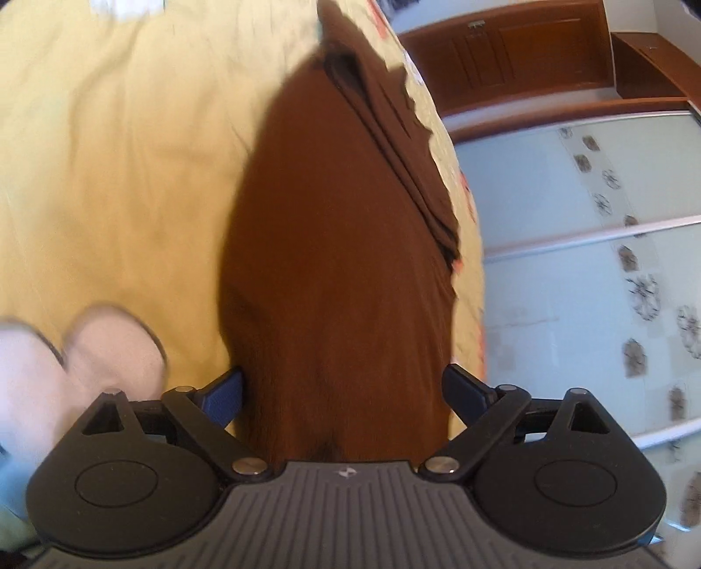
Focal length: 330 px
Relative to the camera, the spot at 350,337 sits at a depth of 21.4 cm.
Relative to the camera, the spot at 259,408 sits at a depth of 13.9 cm.
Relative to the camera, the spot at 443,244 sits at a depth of 48.6 cm.
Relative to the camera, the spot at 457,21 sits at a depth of 169.6 cm.
